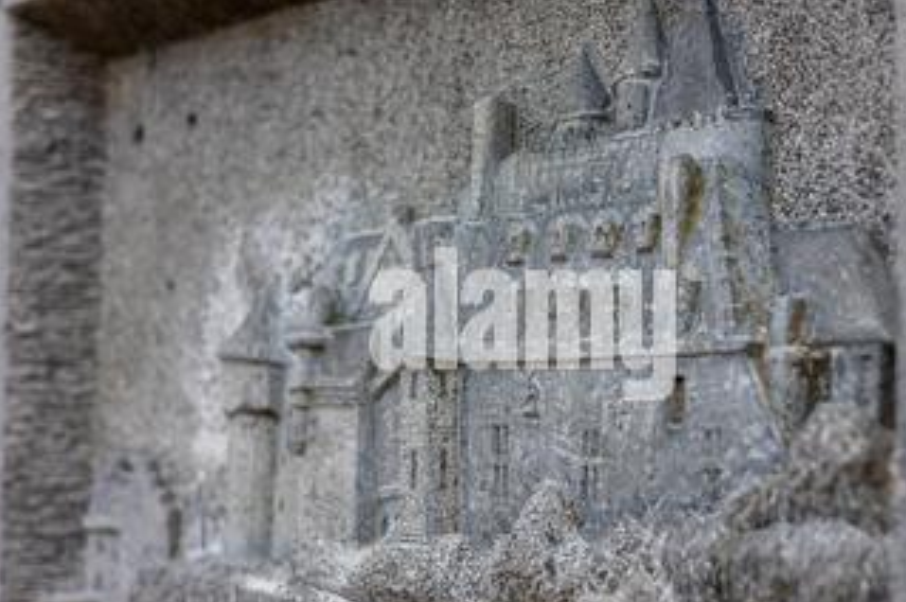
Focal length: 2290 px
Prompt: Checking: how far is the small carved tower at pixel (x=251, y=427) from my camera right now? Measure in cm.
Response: 153.5 centimeters.

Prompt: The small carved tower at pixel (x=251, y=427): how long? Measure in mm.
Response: 183 millimeters.

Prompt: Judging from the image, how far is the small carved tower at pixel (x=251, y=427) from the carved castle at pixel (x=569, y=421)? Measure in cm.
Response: 27.8 centimeters.

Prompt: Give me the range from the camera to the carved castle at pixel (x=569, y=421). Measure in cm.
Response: 135.2 centimeters.

